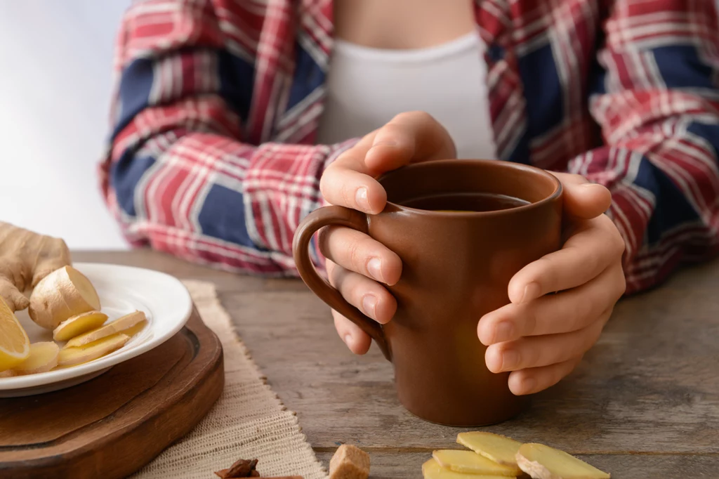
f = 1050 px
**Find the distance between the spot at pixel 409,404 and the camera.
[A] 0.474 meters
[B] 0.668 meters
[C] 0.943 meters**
A

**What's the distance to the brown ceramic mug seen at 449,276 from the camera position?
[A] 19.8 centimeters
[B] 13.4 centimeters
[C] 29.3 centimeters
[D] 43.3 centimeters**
D

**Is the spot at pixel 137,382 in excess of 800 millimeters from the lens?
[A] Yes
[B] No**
B

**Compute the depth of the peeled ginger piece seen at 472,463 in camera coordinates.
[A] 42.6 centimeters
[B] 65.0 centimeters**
A

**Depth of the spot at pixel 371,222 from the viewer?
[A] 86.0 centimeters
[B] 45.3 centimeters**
B

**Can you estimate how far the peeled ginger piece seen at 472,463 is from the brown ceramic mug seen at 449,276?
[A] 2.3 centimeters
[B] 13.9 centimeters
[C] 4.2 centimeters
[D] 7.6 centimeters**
D

